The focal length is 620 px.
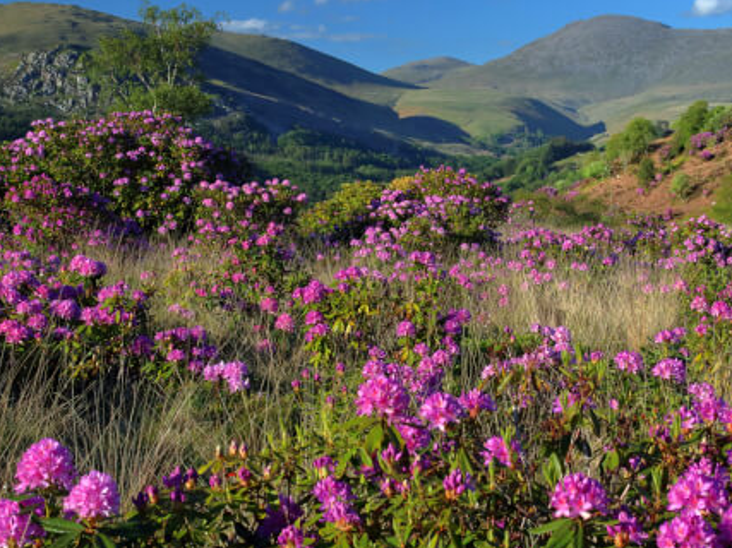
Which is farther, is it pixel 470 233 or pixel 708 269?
pixel 470 233

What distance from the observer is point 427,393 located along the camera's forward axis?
263 centimetres

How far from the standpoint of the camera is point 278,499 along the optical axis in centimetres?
183

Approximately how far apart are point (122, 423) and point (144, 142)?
8.27 m

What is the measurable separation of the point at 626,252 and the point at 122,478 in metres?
7.23

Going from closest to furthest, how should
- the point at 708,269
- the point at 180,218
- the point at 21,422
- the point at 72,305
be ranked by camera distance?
1. the point at 21,422
2. the point at 72,305
3. the point at 708,269
4. the point at 180,218

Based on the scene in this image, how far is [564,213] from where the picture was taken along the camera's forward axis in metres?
18.2

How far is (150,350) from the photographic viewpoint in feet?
13.2

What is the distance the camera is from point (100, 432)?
3246 mm

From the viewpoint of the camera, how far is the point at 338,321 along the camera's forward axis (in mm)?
4020

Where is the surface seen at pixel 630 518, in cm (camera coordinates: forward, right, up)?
(138, 59, -55)

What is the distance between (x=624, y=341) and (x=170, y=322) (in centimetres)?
337

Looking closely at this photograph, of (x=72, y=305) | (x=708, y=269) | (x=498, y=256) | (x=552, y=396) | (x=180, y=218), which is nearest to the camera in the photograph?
(x=552, y=396)

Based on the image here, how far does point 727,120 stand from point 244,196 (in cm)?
3169

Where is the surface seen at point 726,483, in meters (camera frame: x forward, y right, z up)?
(1.39, 0.83, -0.48)

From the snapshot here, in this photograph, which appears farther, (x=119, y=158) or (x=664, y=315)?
(x=119, y=158)

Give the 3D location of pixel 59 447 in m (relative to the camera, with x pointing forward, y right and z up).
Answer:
(1.70, -0.79, -0.45)

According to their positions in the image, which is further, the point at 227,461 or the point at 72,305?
the point at 72,305

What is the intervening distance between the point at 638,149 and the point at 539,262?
1190 inches

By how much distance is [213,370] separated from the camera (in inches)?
143

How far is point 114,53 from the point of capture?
37272 millimetres

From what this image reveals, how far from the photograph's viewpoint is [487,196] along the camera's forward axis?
413 inches

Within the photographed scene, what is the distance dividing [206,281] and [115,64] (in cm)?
3692
